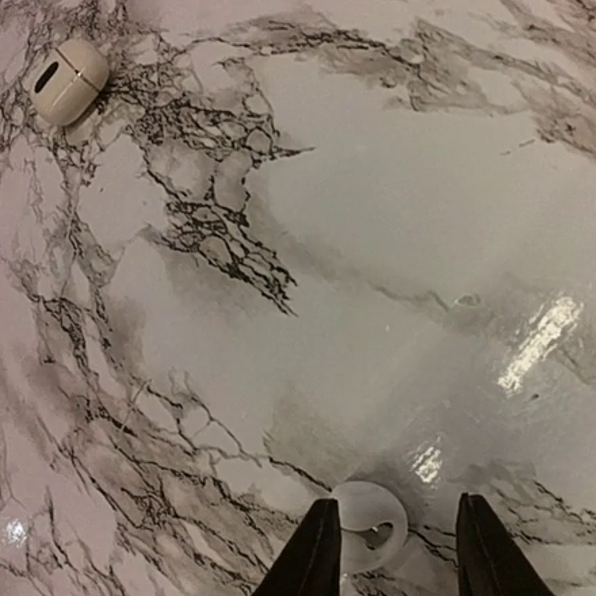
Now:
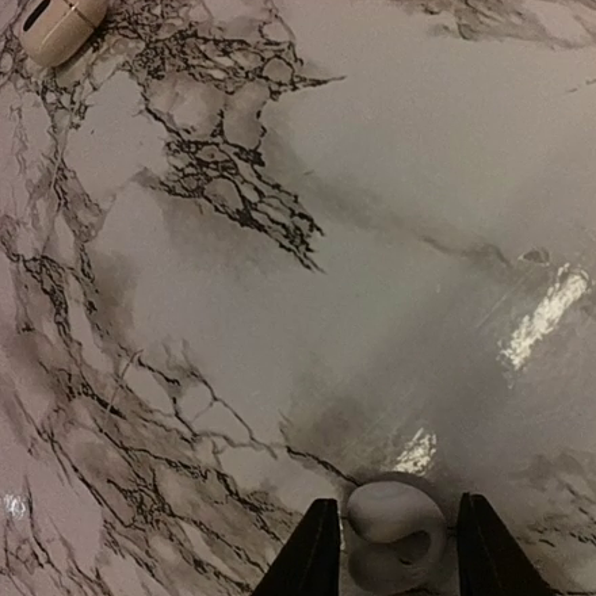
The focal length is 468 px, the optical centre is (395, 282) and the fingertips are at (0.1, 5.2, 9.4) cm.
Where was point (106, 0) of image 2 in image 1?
[108, 65]
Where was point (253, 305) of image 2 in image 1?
[241, 343]
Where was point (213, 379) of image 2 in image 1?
[209, 403]
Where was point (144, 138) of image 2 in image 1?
[147, 198]
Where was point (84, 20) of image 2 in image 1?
[89, 85]
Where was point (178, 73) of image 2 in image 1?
[174, 140]
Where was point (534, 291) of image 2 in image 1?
[466, 330]
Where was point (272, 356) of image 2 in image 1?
[257, 384]
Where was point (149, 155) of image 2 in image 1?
[152, 213]
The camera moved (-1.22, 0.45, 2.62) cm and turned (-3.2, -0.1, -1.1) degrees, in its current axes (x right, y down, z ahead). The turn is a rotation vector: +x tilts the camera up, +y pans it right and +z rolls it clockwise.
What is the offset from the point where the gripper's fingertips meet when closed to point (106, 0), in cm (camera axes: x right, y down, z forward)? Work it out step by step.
Match in image 1: (108, 65)
Lens distortion: too large to triangulate
Depth ≈ 15.6 cm
Right of the camera ≈ -13.1 cm
Down from the camera ≈ -12.7 cm
From the fingertips = (right, down, depth) - fingertips = (-13.1, -12.7, 15.6) - (0.1, 5.2, 9.4) = (-13.2, -17.9, 6.2) cm
Is that point where the fingertips would close? no
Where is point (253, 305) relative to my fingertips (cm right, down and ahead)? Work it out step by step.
Match in image 1: (241, 343)
Lens distortion: too large to triangulate
Depth ≈ 11.8 cm
Right of the camera = (x - centre x) * depth / focal length = (253 - 395) * 11.8 / 468 = -3.6 cm
Down from the camera = (y - centre y) * depth / focal length = (305 - 282) * 11.8 / 468 = 0.6 cm
From the fingertips = (right, down, depth) - fingertips = (-3.6, 0.6, 11.8) - (0.1, 5.2, 9.4) = (-3.7, -4.6, 2.4) cm
Is that point where the fingertips would close? no
